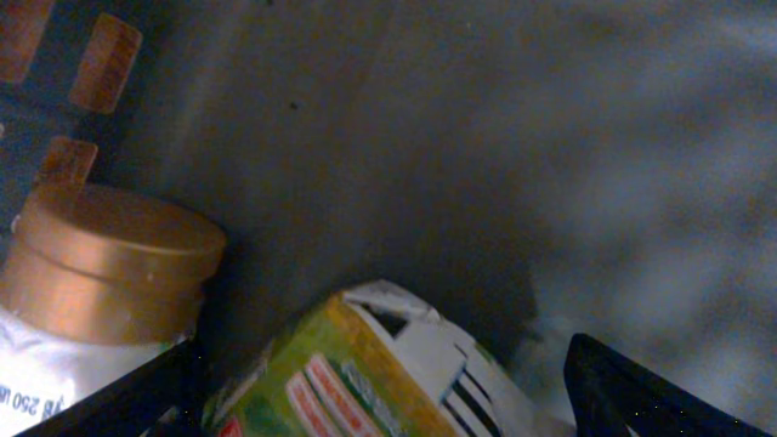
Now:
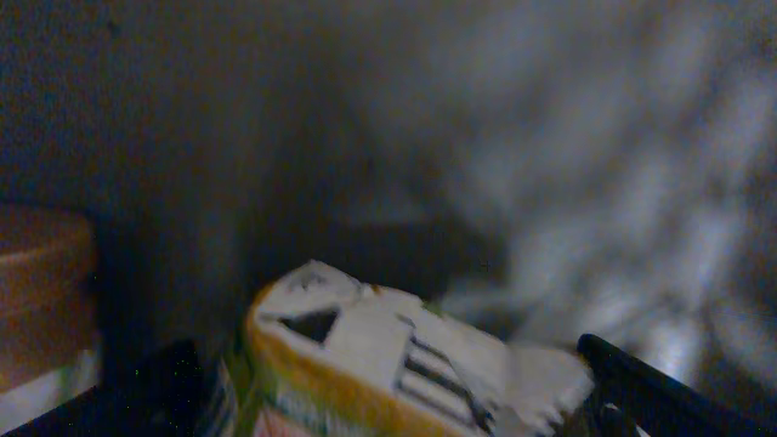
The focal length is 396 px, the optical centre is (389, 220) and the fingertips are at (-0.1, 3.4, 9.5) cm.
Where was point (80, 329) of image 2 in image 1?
[184, 317]
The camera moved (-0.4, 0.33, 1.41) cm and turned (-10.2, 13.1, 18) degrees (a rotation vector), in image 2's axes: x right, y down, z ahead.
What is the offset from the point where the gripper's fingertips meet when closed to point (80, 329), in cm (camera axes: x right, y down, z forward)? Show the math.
In image 1: (184, 317)
Lens distortion: small, but the parallax is too slight for a reliable depth
Depth by eye ≈ 9.3 cm
Right of the camera = (x - centre x) * depth / focal length = (80 - 389) * 9.3 / 396 = -7.3 cm
Down from the camera = (y - centre y) * depth / focal length = (329 - 220) * 9.3 / 396 = 2.6 cm
From the fingertips = (right, down, depth) - fingertips = (-7.3, 2.6, 9.3) - (-0.1, 3.4, 9.5) = (-7.2, -0.8, -0.2) cm
Is that point where the fingertips would close? no
